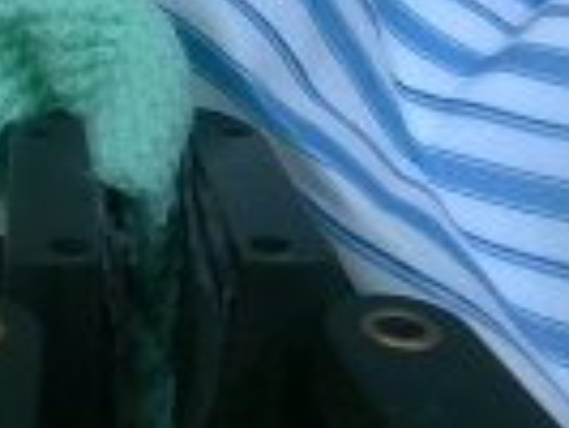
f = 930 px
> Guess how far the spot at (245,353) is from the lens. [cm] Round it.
About 8 cm from the camera.
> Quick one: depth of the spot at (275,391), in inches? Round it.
Estimated at 3 in.
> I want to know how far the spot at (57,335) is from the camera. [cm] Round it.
About 8 cm.
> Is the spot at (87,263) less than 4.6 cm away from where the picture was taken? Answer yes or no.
No
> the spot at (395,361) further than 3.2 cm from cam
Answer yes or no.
Yes
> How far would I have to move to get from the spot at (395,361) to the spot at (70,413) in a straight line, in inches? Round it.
About 1 in, straight-line.
